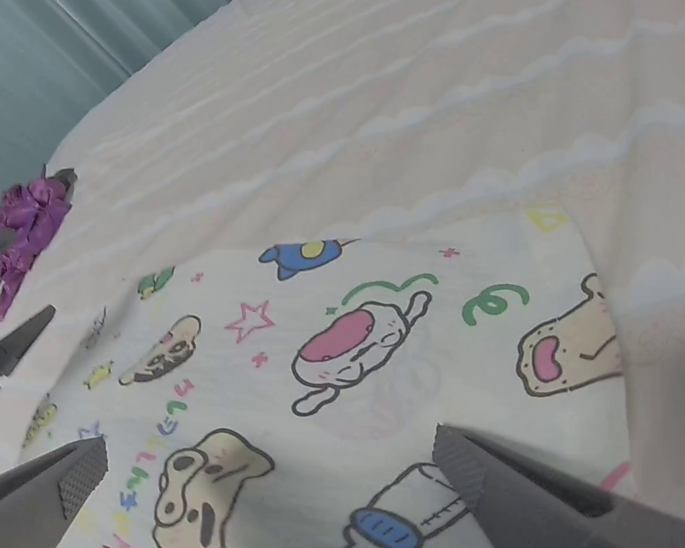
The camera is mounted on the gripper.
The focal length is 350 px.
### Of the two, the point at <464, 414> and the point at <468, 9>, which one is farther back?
the point at <468, 9>

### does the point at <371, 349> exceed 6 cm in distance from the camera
yes

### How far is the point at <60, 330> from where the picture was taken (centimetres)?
~28.4 cm

